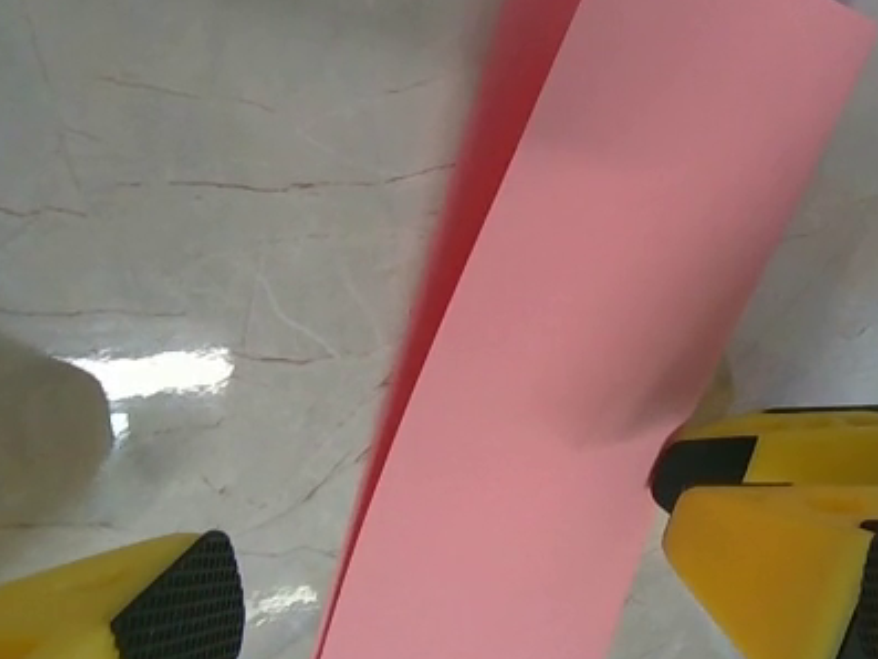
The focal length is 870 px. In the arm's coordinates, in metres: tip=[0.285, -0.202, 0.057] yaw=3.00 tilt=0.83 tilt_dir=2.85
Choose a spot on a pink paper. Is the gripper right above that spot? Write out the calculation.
Pink paper: pixel (669, 85)
Going straight down, the gripper lands at: (323, 402)
Offset right in the picture: about 0.071 m
Offset up in the picture: about 0.024 m
Picture right, in the arm's axes = (cos(yaw), sin(yaw)) = (cos(3.00), sin(3.00)) = (-0.990, 0.141)
Picture up, in the arm's axes = (-sin(yaw), cos(yaw)) = (-0.141, -0.990)
Move = offset right * picture right + offset up * picture up = 0.071 * (-0.990, 0.141) + 0.024 * (-0.141, -0.990) = (-0.074, -0.014) m
Target = tip + move = (0.285, -0.202) + (-0.074, -0.014) = (0.211, -0.216) m
Length of the move = sqrt((-0.074)^2 + (-0.014)^2) = 0.075 m
Lined up (within 0.02 m)? 0.075 >= 0.02, so no
